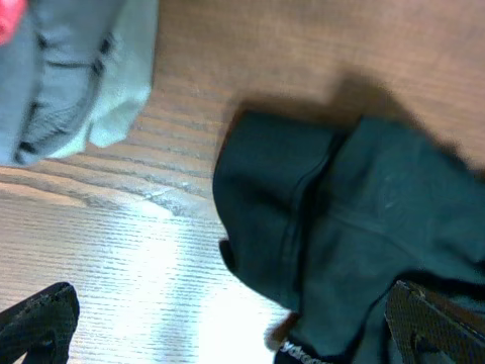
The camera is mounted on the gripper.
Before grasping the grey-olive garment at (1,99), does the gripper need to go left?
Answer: yes
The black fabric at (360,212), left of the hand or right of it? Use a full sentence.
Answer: Relative to my fingers, the black fabric at (360,212) is on my right.
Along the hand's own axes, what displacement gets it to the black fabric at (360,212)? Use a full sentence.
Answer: The fingertips will meet the black fabric at (360,212) after a gripper-frame move of 82 mm right, 39 mm down and 111 mm forward.
